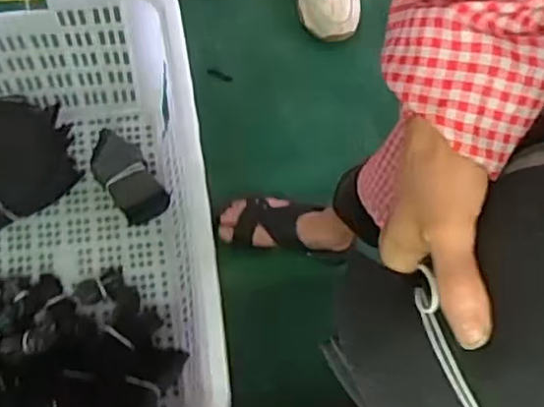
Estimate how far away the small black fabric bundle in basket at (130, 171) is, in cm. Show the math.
Edge pixels: (99, 131), (160, 215)
Actual size ≈ 18.0 cm
Size in the image = √((160 − 99)² + (215 − 131)²) = 104 px
Focal length ≈ 650 px
Distance = focal length × actual size ÷ size in the image = 650 × 18.0 ÷ 104 = 112.5 cm
